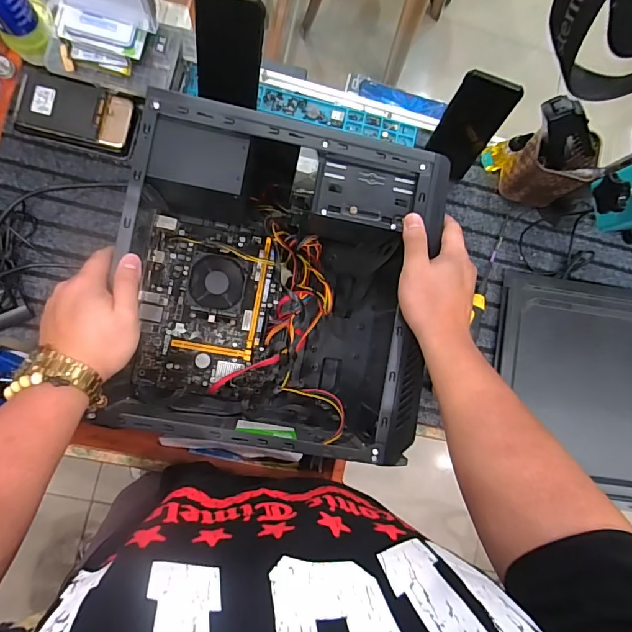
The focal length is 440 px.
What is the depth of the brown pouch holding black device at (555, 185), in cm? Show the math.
Edges: (502, 167), (596, 167)
Real span ~ 13.5 cm
Apparent span = 596 - 502 = 94 px
Depth = focal length * real span / apparent span = 440 * 13.5 / 94 = 63.2 cm
